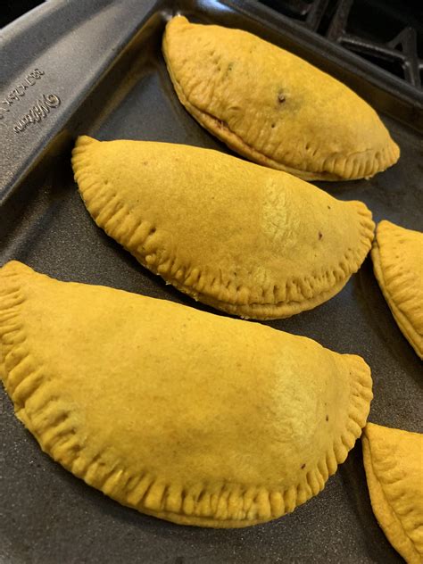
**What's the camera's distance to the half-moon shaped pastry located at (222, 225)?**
about 0.364 m

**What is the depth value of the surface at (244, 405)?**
about 0.316 m

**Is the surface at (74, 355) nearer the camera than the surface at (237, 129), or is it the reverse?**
the surface at (74, 355)

